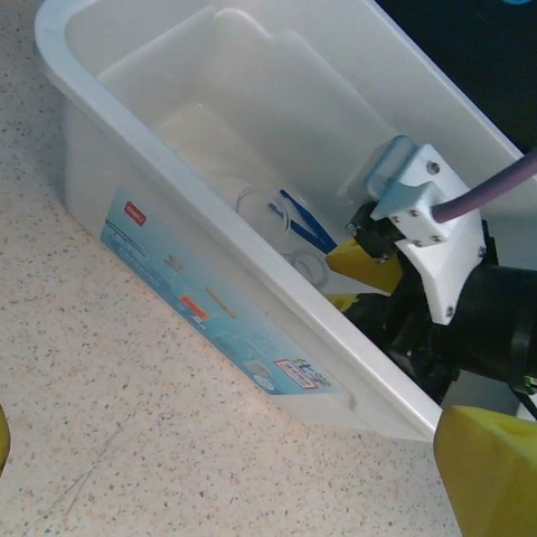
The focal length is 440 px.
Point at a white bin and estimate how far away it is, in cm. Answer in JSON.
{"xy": [192, 94], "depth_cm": 42.4}
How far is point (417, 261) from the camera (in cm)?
19.1
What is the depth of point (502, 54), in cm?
53.4
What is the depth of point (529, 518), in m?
0.067
